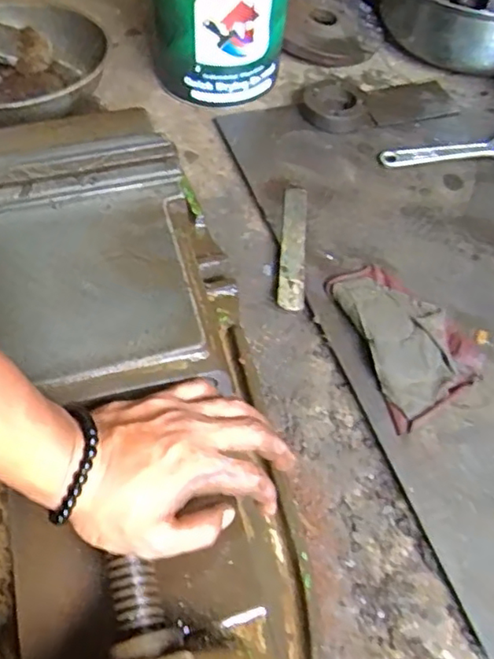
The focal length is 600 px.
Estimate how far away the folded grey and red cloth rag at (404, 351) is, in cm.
56.8
